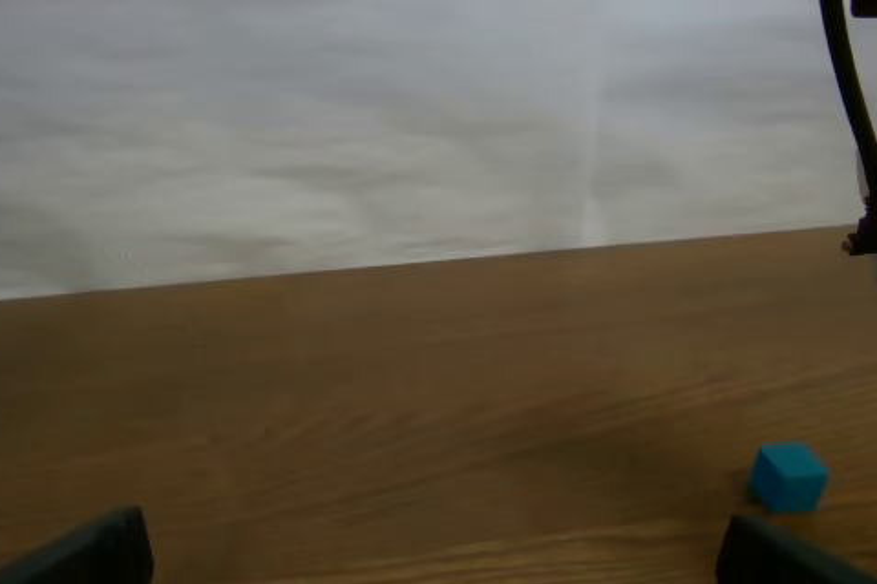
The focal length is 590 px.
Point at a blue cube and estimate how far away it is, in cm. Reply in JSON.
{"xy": [792, 475], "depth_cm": 31.2}
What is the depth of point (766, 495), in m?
0.325
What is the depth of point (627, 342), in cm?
48.3
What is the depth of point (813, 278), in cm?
57.2
